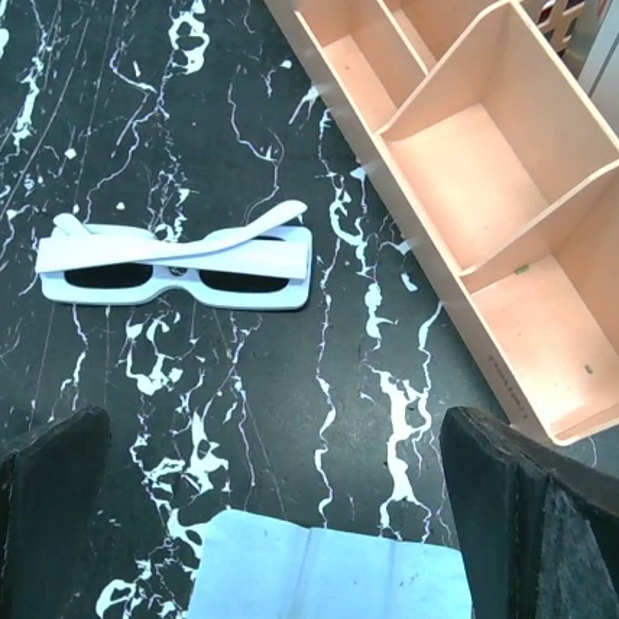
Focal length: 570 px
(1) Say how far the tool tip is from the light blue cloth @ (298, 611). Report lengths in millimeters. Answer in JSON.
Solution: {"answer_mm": 156}
